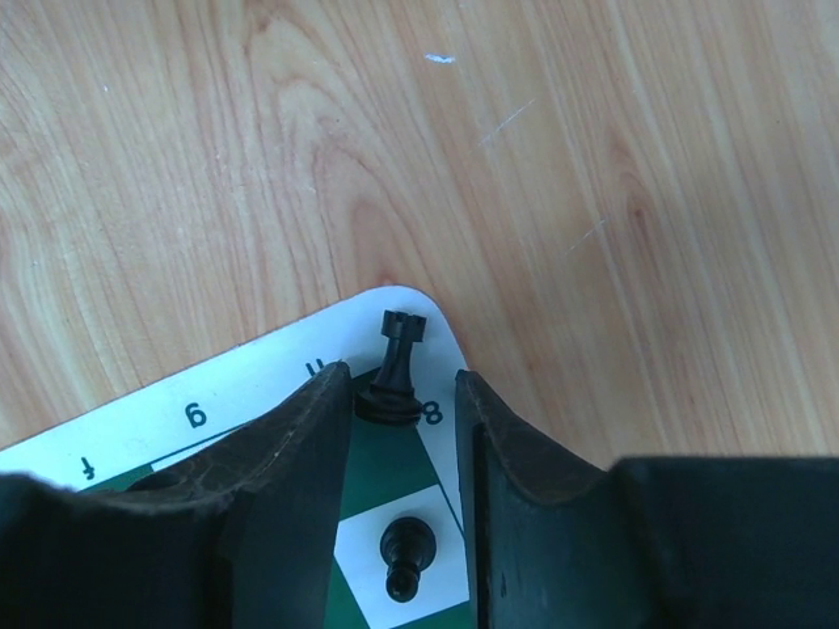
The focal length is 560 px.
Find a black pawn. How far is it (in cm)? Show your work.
Position in the image: (407, 547)
Endpoints: (404, 518), (415, 595)
Size in pixels = √((415 − 404)² + (595 − 518)²) = 78 px
Actual size ≈ 2.1 cm
Distance = focal length × actual size ÷ size in pixels = 560 × 2.1 ÷ 78 = 15.1 cm
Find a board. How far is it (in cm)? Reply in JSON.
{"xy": [168, 419], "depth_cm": 15.7}
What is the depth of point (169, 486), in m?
0.073
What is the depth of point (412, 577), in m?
0.142
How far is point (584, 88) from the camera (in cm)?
14.0
